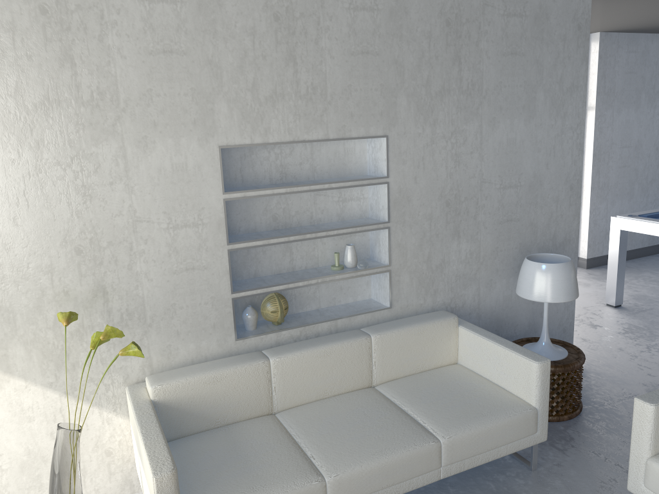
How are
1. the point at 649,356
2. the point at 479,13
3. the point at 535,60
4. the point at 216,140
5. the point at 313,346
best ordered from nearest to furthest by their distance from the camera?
the point at 216,140
the point at 313,346
the point at 479,13
the point at 535,60
the point at 649,356

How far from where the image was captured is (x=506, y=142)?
3.45 meters

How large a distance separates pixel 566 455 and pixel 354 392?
1.16 metres

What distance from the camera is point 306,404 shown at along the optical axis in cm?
288

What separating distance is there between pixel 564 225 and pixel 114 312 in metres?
2.84

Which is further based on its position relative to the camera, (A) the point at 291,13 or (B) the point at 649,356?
(B) the point at 649,356

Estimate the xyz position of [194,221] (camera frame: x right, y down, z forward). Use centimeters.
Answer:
(-64, -12, 272)

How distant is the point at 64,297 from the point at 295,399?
1.19 metres

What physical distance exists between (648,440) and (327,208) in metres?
1.89

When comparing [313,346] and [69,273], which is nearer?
[69,273]

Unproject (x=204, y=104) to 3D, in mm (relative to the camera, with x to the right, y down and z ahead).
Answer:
(-579, -660, 2641)

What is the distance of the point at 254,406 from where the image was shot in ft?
9.10

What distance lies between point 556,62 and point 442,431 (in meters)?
2.36

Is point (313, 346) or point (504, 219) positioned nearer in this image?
point (313, 346)

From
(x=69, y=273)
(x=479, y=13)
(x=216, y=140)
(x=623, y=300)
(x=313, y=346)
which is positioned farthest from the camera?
(x=623, y=300)

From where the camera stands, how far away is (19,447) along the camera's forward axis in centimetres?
256

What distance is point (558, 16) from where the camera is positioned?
3451 mm

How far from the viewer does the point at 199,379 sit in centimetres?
262

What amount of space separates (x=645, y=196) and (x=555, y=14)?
3.97 metres

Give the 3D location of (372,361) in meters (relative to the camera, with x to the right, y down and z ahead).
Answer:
(0.23, 0.61, 3.04)

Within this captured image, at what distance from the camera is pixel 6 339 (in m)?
2.46

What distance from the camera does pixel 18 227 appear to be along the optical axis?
240cm

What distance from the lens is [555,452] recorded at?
3.02 metres
